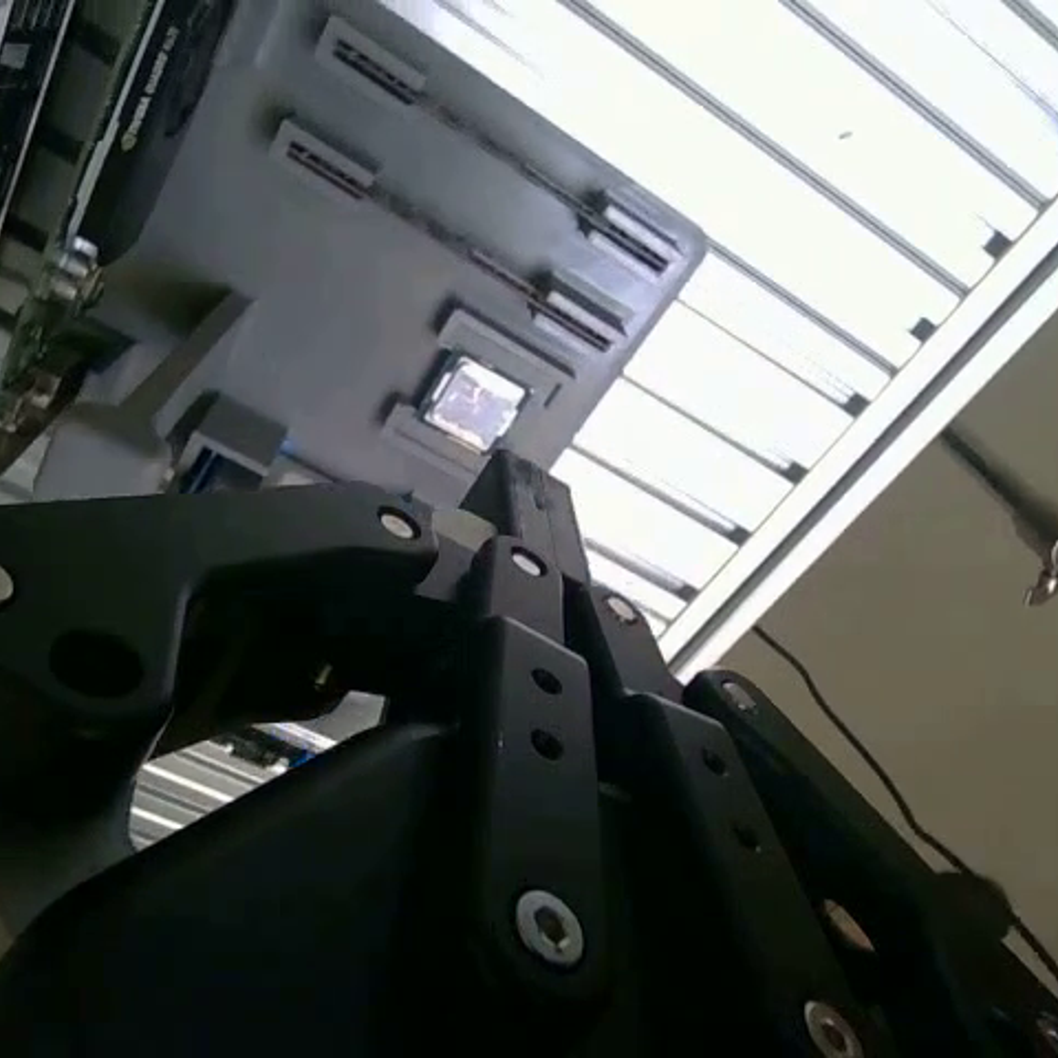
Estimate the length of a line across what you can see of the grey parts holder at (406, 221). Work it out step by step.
Actual size ≈ 15.8 cm
Opposite edges: (270, 417), (499, 91)
Apparent size = √((499 - 270)² + (417 - 91)²) = 398 px
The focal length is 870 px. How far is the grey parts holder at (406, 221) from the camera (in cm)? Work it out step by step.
Distance from the camera = focal length · actual size / apparent size = 870 · 15.8 / 398 = 34.5 cm
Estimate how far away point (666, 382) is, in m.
0.372
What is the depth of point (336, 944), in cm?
6.2
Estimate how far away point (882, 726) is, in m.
1.561
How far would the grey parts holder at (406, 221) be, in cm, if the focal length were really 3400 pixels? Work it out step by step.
Distance from the camera = focal length · actual size / apparent size = 3400 · 15.8 / 398 = 135.0 cm
